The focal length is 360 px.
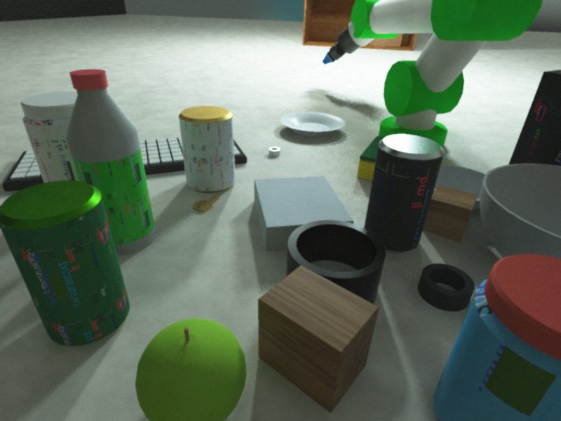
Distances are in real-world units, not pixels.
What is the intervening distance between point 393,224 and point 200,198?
26.9 cm

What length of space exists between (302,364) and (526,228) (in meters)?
0.234

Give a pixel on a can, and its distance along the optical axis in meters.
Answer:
(66, 259), 0.250 meters

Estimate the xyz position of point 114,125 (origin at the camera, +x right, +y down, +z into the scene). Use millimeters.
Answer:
(-157, -80, 339)

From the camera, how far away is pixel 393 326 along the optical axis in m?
0.320

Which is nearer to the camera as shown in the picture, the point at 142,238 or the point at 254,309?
the point at 254,309

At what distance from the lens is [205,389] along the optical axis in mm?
208

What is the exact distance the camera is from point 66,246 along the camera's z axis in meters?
0.246

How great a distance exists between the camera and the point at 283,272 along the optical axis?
0.379 meters

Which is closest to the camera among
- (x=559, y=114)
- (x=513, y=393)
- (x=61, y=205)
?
(x=513, y=393)

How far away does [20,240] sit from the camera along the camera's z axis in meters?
0.236

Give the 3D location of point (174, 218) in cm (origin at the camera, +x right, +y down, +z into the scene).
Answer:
(-13.8, 1.0, 46.5)

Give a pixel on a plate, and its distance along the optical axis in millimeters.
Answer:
[313,123], 824 millimeters

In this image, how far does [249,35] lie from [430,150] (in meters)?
2.668

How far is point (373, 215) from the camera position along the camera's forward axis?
0.406 meters

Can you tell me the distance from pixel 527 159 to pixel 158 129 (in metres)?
0.668

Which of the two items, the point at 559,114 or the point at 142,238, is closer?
the point at 142,238

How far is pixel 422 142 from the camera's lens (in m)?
0.381

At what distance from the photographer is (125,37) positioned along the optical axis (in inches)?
91.53
